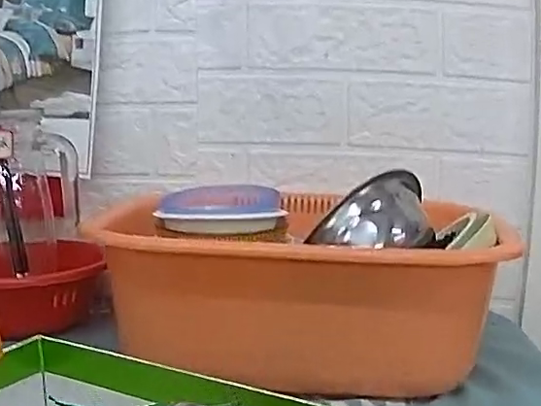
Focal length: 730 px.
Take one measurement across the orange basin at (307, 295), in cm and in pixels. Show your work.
Actual size ≈ 26.9 cm
Opposite edges: (110, 287), (489, 312)
Size in pixels = √((489 - 110)² + (312 - 287)²) = 380 px
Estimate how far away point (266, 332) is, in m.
0.48
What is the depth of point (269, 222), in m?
0.55
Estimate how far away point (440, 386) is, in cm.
48.8
